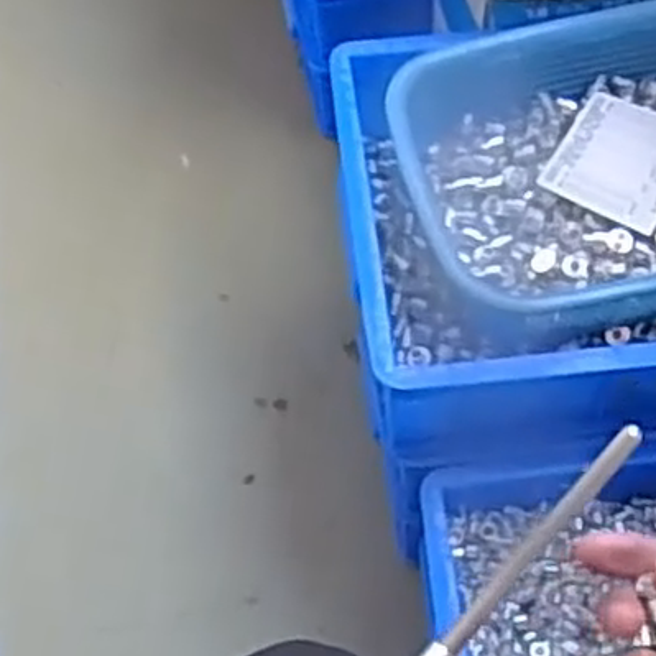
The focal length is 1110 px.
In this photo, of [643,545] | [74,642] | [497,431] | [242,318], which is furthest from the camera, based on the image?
[242,318]

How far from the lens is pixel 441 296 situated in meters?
0.82

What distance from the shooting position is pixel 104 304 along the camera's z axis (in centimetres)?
113.4

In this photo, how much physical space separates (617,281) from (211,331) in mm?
479

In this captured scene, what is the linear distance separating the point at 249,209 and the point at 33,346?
25.7 cm

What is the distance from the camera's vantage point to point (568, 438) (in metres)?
0.77

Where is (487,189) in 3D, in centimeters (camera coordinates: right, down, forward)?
(11.8, -10.2, 81.8)

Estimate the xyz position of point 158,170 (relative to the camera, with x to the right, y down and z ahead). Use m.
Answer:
(-0.182, -0.170, 1.216)

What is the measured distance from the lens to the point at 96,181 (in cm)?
122.1

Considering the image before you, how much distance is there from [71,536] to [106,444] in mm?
96

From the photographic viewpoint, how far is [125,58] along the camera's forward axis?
1.28 meters

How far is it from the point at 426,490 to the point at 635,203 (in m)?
0.25

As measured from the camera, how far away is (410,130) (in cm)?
78.3

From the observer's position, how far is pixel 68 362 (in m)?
1.10

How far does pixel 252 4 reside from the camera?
1286 millimetres

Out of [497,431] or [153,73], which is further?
[153,73]

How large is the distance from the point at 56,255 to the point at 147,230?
95mm

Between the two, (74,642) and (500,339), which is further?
(74,642)

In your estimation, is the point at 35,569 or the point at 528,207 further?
the point at 35,569

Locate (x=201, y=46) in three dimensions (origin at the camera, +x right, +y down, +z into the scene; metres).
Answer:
(-0.143, -0.319, 1.275)

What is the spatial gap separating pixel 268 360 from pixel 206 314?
0.09 meters

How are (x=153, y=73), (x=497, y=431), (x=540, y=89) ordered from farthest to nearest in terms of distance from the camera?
1. (x=153, y=73)
2. (x=540, y=89)
3. (x=497, y=431)

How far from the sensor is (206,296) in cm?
112.4
